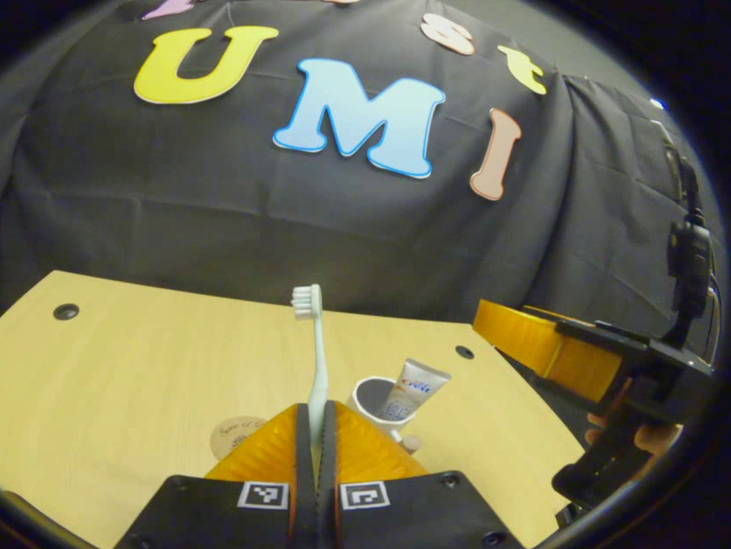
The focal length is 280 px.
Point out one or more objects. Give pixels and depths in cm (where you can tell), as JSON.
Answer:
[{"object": "white cup", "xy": [371, 397], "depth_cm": 32.8}, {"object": "toothpaste tube", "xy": [416, 384]}, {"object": "wooden desk", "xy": [124, 378], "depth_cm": 25.8}, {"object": "round coaster", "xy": [235, 435], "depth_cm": 26.6}, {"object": "pale toothbrush", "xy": [322, 379], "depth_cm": 14.0}]

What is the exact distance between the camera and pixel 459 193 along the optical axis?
74.9 cm

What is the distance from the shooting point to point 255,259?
67.3cm

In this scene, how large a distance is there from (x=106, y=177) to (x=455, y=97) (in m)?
0.967

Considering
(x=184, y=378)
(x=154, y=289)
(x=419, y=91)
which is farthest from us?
(x=419, y=91)

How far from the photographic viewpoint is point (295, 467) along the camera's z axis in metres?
0.068

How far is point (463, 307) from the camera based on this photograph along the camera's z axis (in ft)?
3.069

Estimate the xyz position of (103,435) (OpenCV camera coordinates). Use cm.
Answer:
(-30.3, 22.1, 16.0)

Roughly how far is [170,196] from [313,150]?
1.232 ft

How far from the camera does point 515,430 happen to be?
43.3 centimetres

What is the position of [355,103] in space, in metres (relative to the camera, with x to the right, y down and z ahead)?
(0.000, -0.494, 0.584)

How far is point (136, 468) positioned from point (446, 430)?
1.543 ft

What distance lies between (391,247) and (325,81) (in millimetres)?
544

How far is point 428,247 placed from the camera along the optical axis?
2.629ft

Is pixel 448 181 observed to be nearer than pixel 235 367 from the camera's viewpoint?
No

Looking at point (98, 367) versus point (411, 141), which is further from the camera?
point (411, 141)

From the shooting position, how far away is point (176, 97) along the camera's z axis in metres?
0.431

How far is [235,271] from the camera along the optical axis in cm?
66.6
